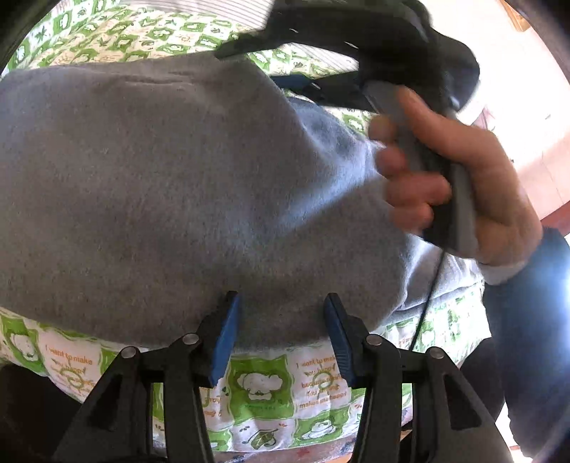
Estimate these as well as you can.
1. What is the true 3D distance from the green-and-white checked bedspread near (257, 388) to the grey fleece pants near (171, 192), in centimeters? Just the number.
11.6
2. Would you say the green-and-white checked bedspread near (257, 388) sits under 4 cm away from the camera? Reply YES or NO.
NO.
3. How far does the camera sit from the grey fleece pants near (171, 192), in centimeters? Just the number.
10.6
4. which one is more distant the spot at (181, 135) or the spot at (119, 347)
spot at (181, 135)
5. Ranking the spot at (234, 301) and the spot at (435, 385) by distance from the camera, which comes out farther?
spot at (234, 301)
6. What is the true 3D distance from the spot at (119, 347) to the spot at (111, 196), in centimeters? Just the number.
7.9
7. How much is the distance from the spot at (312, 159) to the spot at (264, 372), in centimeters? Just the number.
13.2
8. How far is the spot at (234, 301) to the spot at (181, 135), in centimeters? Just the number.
10.3
